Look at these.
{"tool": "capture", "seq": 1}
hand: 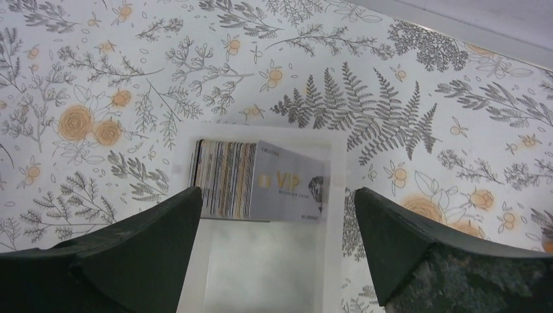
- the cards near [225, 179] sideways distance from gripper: left by 4 cm
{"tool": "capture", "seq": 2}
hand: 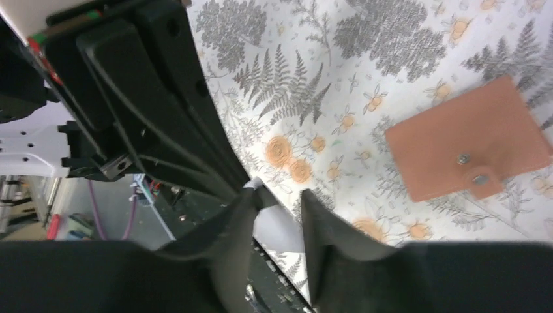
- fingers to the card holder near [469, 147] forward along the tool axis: 8 cm
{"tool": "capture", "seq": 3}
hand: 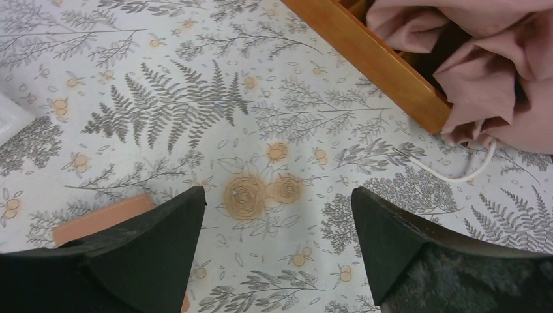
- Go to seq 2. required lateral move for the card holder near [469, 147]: right
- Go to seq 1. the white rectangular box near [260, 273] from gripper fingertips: 13 cm
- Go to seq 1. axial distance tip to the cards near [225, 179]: 3 cm
